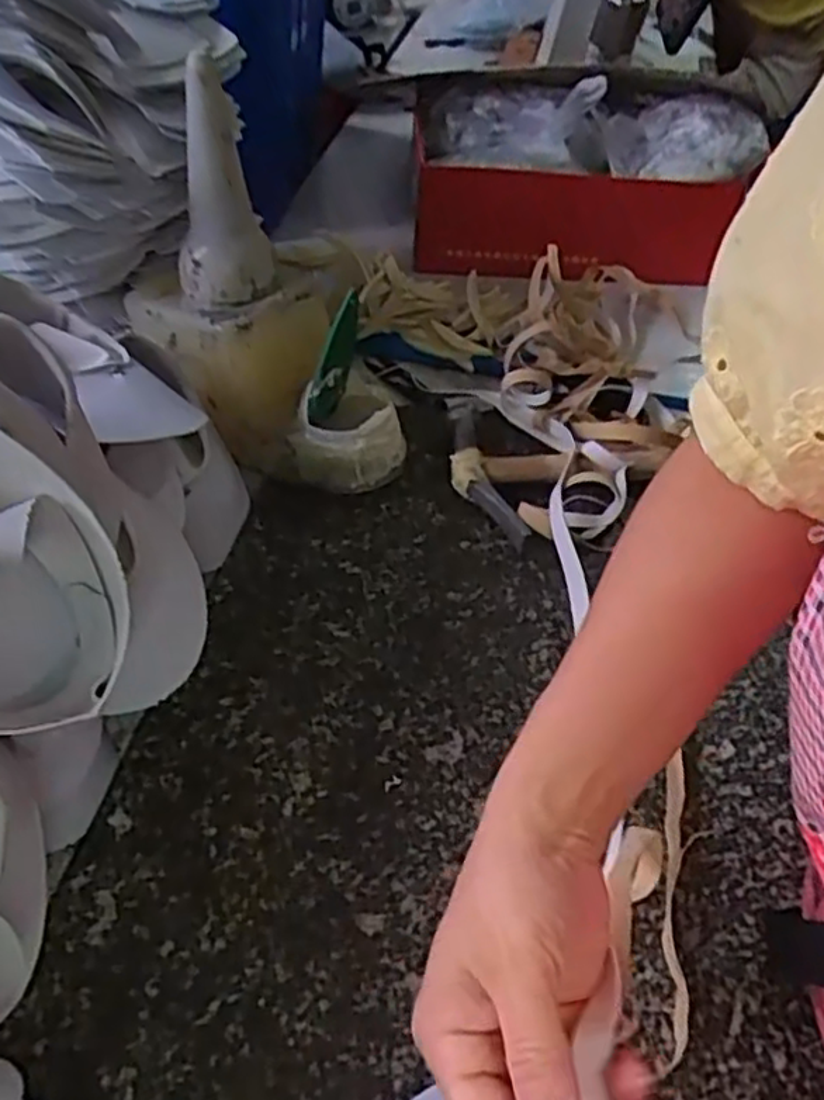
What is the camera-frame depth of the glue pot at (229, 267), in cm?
58.2
